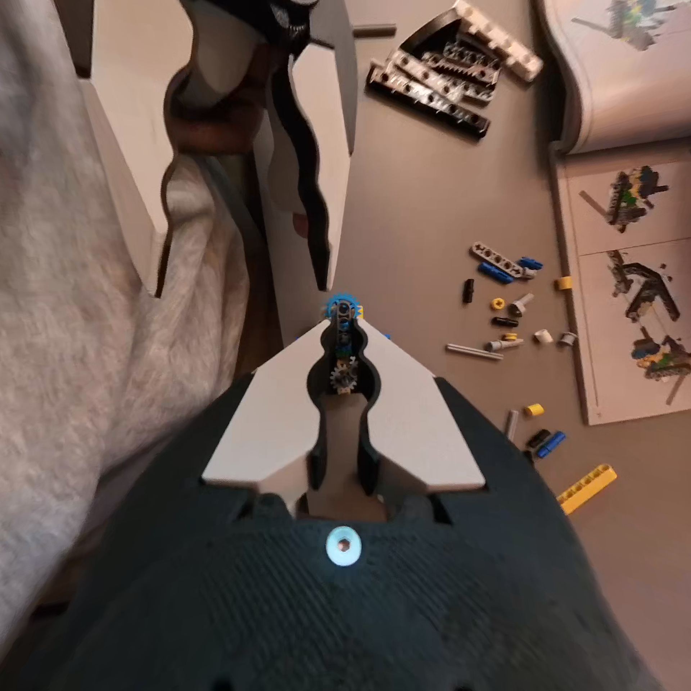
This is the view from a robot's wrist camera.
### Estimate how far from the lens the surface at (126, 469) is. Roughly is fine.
0.17 meters

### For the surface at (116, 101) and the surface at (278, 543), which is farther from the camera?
The surface at (116, 101)

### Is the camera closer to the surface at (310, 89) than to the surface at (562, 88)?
Yes

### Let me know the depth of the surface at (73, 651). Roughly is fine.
0.04 meters

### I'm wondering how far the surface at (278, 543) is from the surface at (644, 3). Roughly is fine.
0.35 meters

